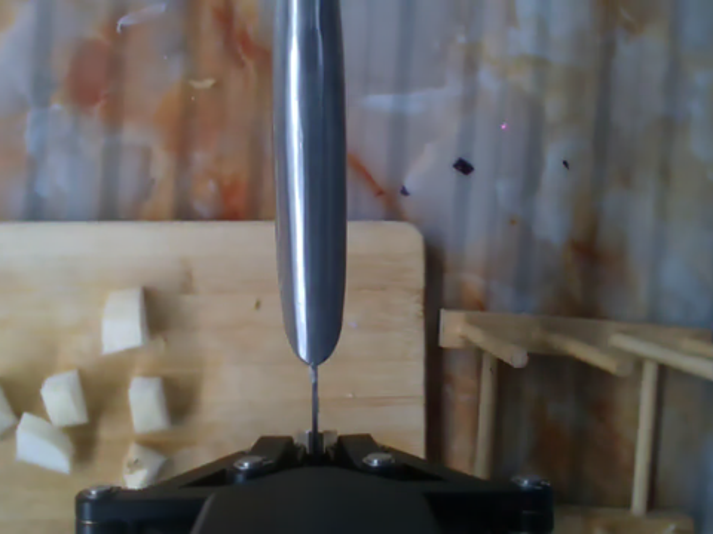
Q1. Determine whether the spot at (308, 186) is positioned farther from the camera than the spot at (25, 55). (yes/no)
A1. no

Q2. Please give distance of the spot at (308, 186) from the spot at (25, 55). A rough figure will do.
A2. about 29 centimetres

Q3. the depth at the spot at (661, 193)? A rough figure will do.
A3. about 41 centimetres

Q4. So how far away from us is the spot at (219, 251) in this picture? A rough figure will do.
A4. about 36 centimetres

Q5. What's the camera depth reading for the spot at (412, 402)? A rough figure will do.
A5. about 38 centimetres

